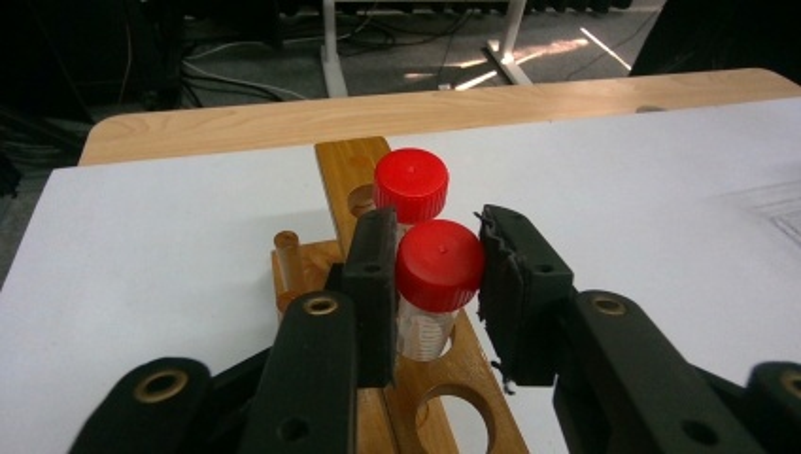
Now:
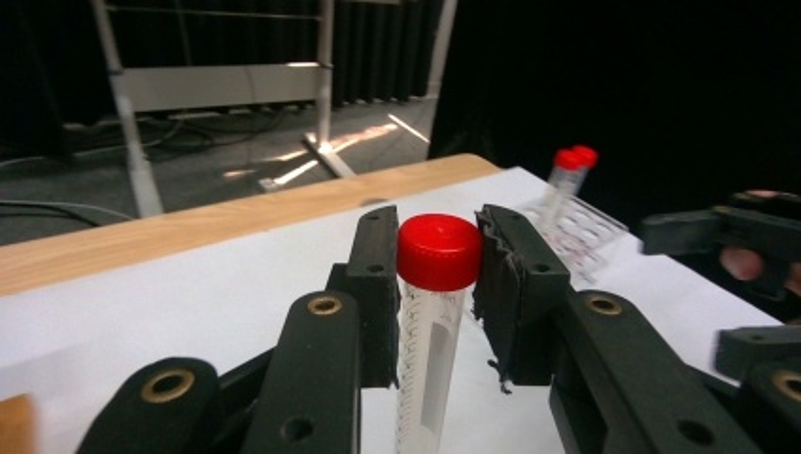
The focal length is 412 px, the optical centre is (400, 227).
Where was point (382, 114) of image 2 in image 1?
[573, 26]
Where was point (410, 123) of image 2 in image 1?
[607, 40]
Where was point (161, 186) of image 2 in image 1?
[348, 80]
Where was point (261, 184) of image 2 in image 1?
[439, 89]
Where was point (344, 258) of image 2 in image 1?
[644, 165]
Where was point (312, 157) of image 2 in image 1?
[492, 67]
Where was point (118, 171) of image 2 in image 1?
[311, 61]
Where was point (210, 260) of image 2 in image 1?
[500, 141]
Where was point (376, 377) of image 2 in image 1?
on the gripper
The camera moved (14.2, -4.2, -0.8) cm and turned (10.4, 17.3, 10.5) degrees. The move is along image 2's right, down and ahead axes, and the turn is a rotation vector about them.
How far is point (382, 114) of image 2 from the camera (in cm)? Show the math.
Match in image 1: (573, 26)
Lens distortion: small
With the camera's turn undone = (573, 26) rotated by (-10.4, -17.3, -10.5) degrees = (406, 107)
Parallax in x = 406 - 382 = 24 px
Pixels from centre = 406 - 400 = 6 px
Depth = (focal length · move right - pixels from centre · move ahead) / parallax = (412 · 14.2 - 6 · (-0.8)) / 24 = (5850.4 - (-4.8)) / 24 = 5855.2 / 24 = 244.0 cm
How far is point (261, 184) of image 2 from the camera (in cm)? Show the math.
Match in image 1: (439, 89)
Lens distortion: small
With the camera's turn undone = (439, 89) rotated by (-10.4, -17.3, -10.5) degrees = (296, 173)
Parallax in x = 296 - 261 = 35 px
Pixels from centre = 296 - 400 = -104 px
Depth = (focal length · move right - pixels from centre · move ahead) / parallax = (412 · 14.2 - (-104) · (-0.8)) / 35 = (5850.4 - 83.2) / 35 = 5767.2 / 35 = 164.8 cm
